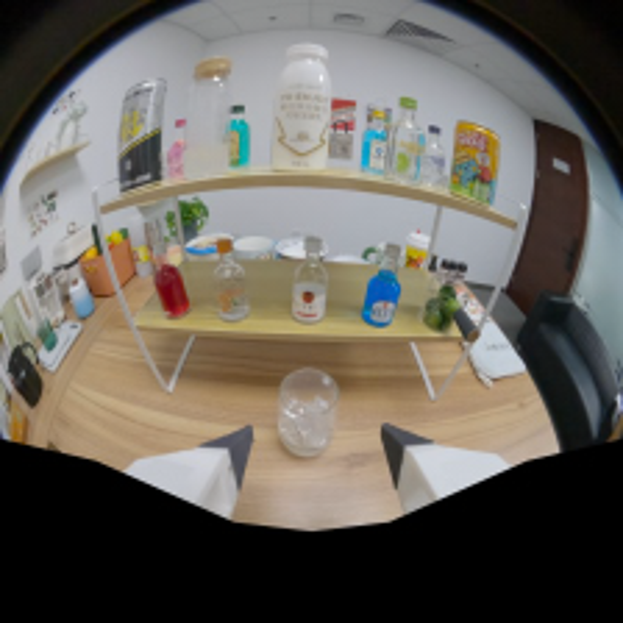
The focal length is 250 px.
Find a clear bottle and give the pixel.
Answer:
(232, 285)

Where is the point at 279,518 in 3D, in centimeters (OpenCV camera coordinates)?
(-4.0, 25.9, 22.0)

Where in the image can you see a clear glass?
(307, 410)

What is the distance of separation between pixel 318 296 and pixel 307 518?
0.282 m

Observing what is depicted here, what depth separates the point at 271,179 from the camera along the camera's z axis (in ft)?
0.568

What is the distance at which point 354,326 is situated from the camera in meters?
0.288

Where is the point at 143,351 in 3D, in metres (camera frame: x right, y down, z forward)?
(-0.248, 0.057, 0.292)

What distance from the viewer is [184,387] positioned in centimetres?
37.4

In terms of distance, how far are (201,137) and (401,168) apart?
18.4 centimetres

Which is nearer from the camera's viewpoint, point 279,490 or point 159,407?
point 279,490

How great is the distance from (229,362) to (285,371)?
0.352ft

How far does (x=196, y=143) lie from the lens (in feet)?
0.527

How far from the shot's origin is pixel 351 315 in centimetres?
30.6

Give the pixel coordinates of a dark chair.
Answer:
(577, 368)

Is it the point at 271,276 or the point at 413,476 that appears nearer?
the point at 413,476

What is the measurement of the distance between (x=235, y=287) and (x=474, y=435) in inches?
17.42

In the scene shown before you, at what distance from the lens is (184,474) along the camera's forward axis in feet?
0.212

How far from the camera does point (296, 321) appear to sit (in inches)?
11.45

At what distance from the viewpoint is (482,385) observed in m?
0.401

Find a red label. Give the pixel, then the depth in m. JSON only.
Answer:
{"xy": [310, 285], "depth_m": 0.256}

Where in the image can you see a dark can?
(140,134)

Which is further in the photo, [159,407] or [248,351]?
[248,351]

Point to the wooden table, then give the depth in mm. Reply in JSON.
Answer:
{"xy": [154, 396], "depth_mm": 348}
